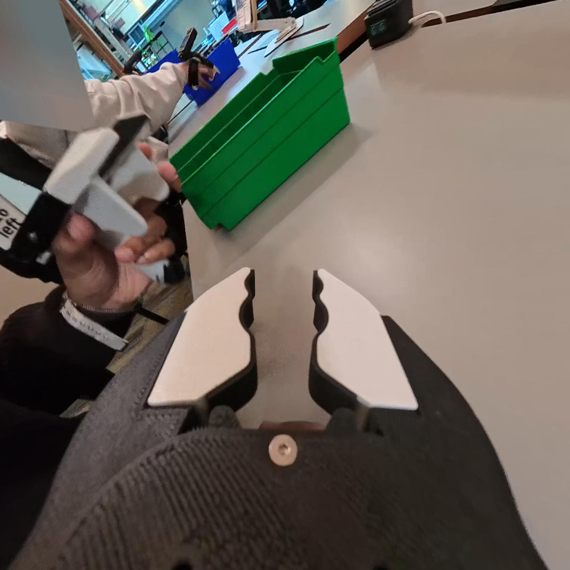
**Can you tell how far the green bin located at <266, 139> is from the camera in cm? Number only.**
33.9

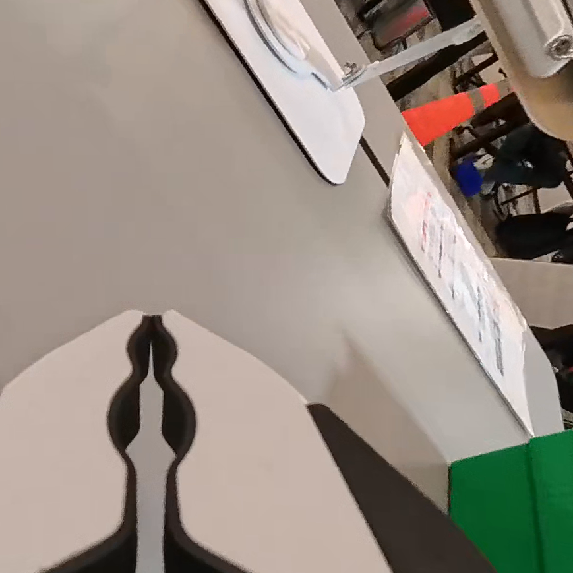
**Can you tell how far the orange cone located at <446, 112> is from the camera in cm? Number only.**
310.7

